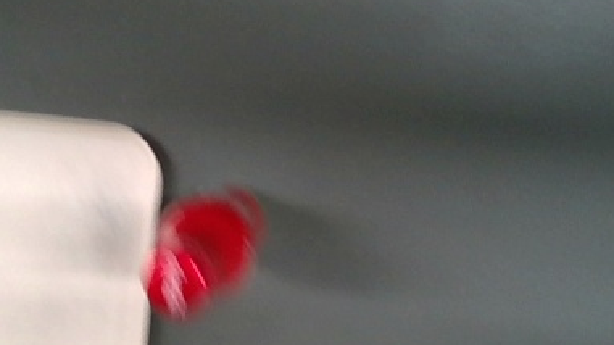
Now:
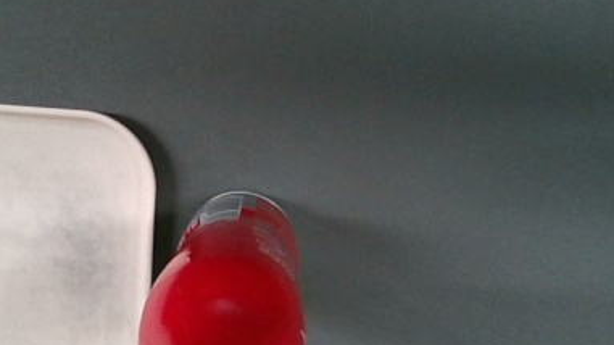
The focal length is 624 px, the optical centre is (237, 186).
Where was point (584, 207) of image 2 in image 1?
[442, 198]
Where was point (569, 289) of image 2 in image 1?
[434, 254]
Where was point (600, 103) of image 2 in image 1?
[451, 129]
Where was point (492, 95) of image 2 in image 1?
[381, 122]
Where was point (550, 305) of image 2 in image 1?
[421, 265]
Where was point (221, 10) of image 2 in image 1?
[206, 61]
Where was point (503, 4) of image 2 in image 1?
[388, 63]
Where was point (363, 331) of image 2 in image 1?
[295, 279]
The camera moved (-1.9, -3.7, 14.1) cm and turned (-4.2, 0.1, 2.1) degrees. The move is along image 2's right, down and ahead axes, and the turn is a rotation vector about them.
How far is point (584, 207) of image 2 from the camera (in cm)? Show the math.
In image 1: (442, 198)
Lens distortion: small
With the camera's turn undone = (442, 198) rotated by (4.2, -0.1, -2.1) degrees = (441, 145)
Parallax in x = 441 − 584 = -143 px
Pixels from centre = 441 − 237 = 204 px
Depth = (focal length × move right − pixels from centre × move ahead) ÷ parallax = (624 × (-1.9) − 204 × 14.1) ÷ (-143) = (-1185.6 − 2876.4) ÷ (-143) = -4062 ÷ (-143) = 28.4 cm
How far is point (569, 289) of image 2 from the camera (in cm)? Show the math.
In image 1: (434, 254)
Lens distortion: small
With the camera's turn undone = (434, 254) rotated by (4.2, -0.1, -2.1) degrees = (433, 201)
Parallax in x = 433 − 569 = -136 px
Pixels from centre = 433 − 237 = 196 px
Depth = (focal length × move right − pixels from centre × move ahead) ÷ parallax = (624 × (-1.9) − 196 × 14.1) ÷ (-136) = (-1185.6 − 2763.6) ÷ (-136) = -3949.2 ÷ (-136) = 29.0 cm
